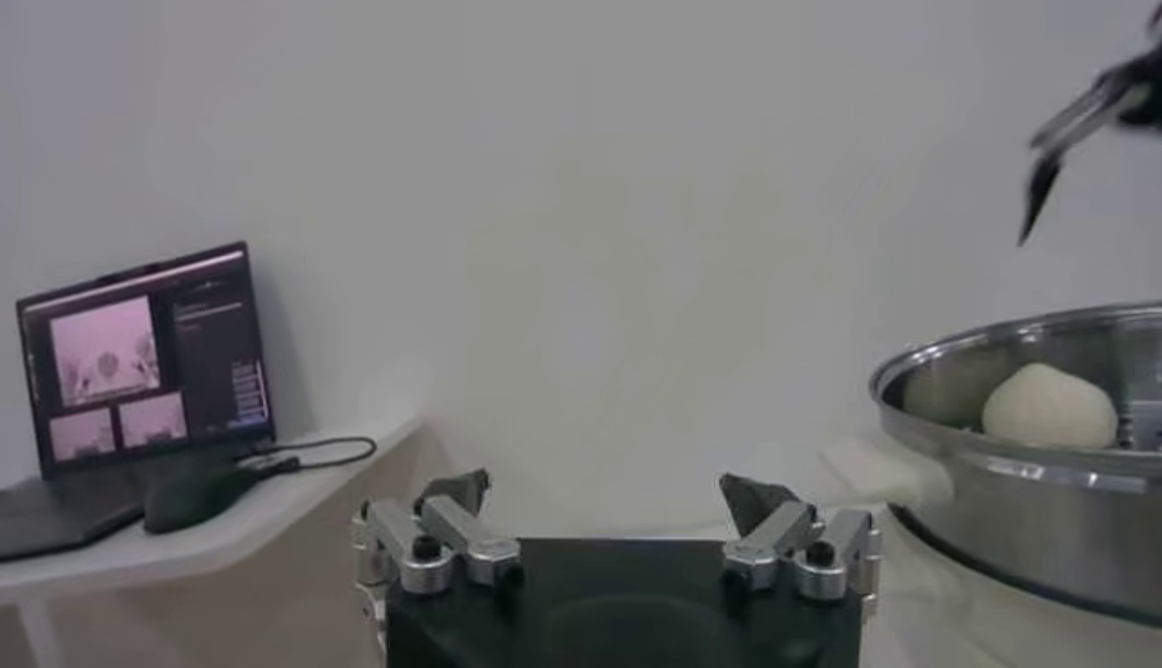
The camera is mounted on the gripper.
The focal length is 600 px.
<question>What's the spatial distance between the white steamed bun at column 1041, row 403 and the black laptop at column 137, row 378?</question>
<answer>Around 0.924 metres.</answer>
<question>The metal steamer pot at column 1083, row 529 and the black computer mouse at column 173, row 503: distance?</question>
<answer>roughly 0.576 metres</answer>
